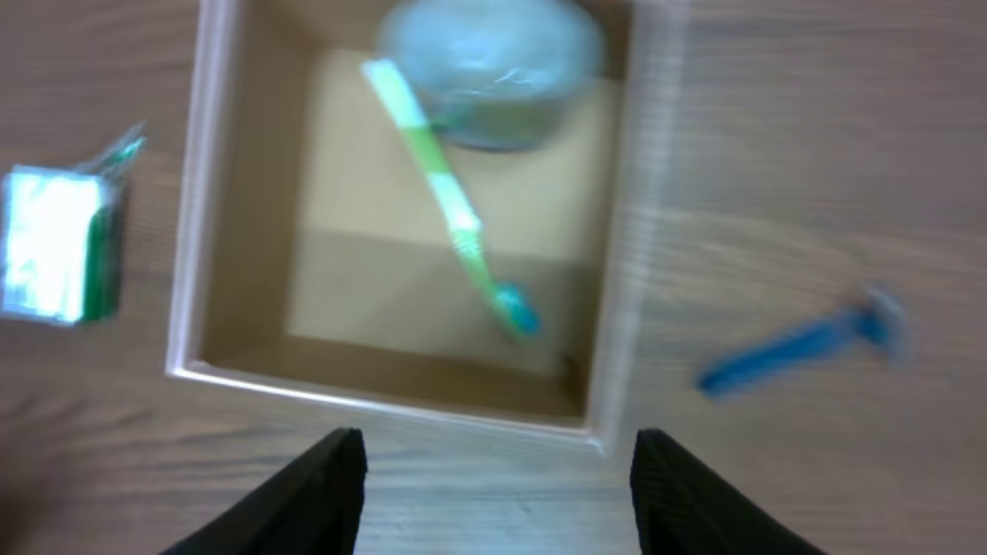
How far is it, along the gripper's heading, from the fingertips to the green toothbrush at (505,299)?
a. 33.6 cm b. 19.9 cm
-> b. 19.9 cm
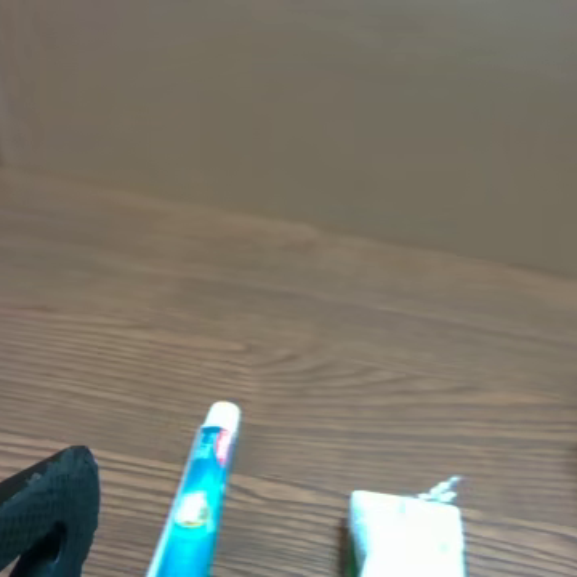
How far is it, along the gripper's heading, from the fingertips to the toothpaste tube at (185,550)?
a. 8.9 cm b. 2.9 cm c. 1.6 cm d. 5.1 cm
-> a. 8.9 cm
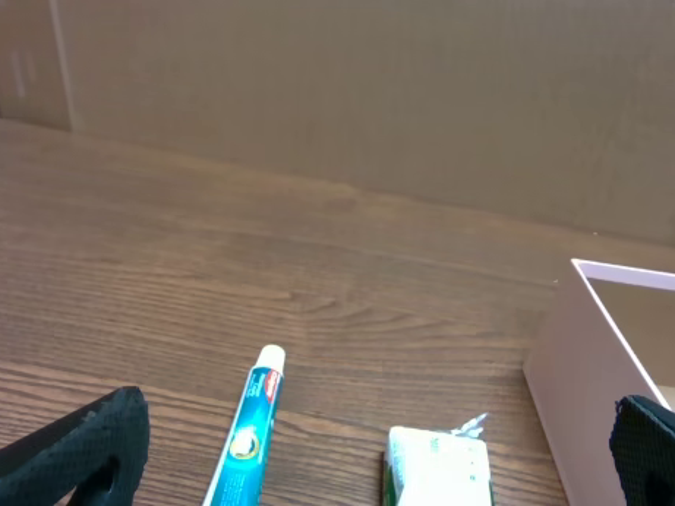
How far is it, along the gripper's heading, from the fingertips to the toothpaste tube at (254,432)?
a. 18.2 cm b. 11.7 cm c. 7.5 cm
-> b. 11.7 cm
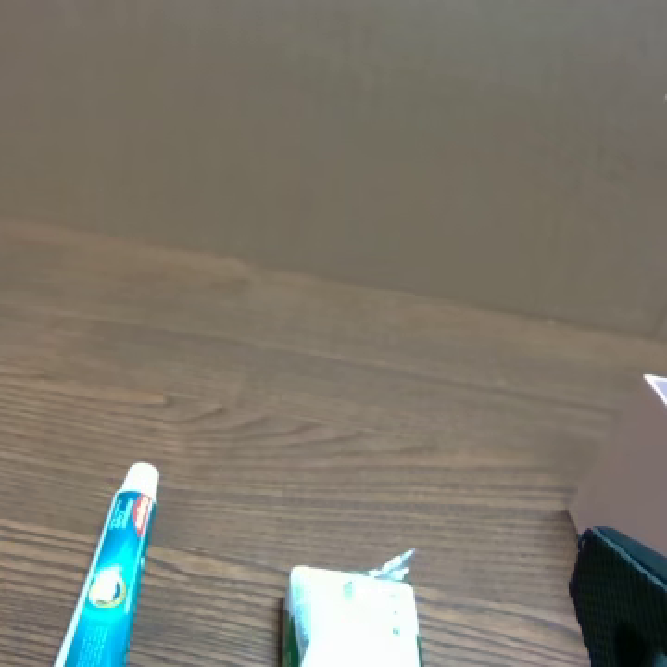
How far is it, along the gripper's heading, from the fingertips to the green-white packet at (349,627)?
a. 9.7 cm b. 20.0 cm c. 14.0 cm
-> a. 9.7 cm
